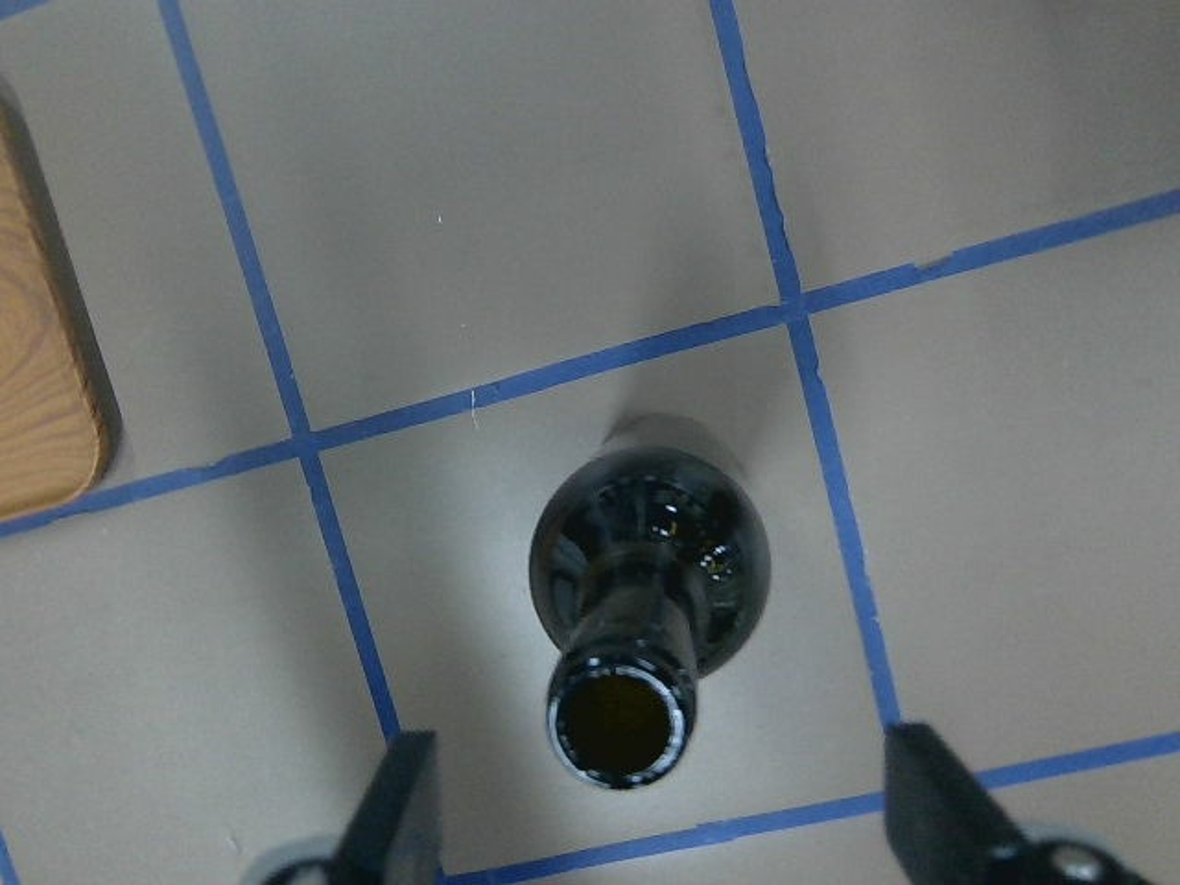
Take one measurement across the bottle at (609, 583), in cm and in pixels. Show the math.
Physical size ≈ 7.2 cm
Opposite edges: (533, 541), (732, 653)
Size in pixels = √((732 − 533)² + (653 − 541)²) = 228 px
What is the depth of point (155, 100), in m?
0.405
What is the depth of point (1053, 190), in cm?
36.8
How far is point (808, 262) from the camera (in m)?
0.383
